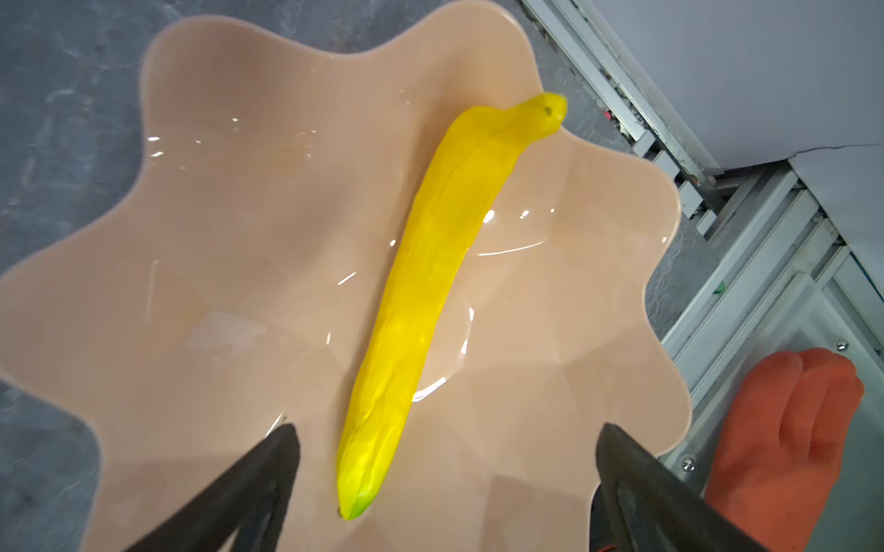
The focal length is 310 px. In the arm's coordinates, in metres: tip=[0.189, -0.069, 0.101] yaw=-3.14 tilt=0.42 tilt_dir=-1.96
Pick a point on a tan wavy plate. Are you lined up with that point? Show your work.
Tan wavy plate: at (215, 238)
Going straight down, the gripper lands at: (425, 370)
Offset right in the image: about -0.090 m
Offset up in the image: about 0.059 m
Image right, in the arm's axes = (cos(yaw), sin(yaw)) = (cos(-3.14), sin(-3.14)) = (-1.000, -0.002)
Image up, in the arm's axes = (-sin(yaw), cos(yaw)) = (0.002, -1.000)
Move = offset right * image right + offset up * image up = -0.090 * (-1.000, -0.002) + 0.059 * (0.002, -1.000) = (0.090, -0.059) m
Goal = tip + move = (0.189, -0.069) + (0.090, -0.059) = (0.279, -0.128) m
Distance to move = sqrt(0.090^2 + (-0.059)^2) = 0.108 m
Lined up (within 0.02 m)? 0.108 >= 0.02, so no
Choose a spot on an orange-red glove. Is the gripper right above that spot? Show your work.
Orange-red glove: at (784, 430)
Going straight down, the gripper lands at: (425, 370)
Offset right in the image: about 0.257 m
Offset up in the image: about -0.062 m
Image right, in the arm's axes = (cos(yaw), sin(yaw)) = (cos(-3.14), sin(-3.14)) = (-1.000, -0.002)
Image up, in the arm's axes = (-sin(yaw), cos(yaw)) = (0.002, -1.000)
Move = offset right * image right + offset up * image up = 0.257 * (-1.000, -0.002) + (-0.062) * (0.002, -1.000) = (-0.257, 0.061) m
Goal = tip + move = (0.189, -0.069) + (-0.257, 0.061) = (-0.068, -0.008) m
Distance to move = sqrt((-0.257)^2 + 0.061^2) = 0.264 m
Lined up (within 0.02 m)? 0.264 >= 0.02, so no
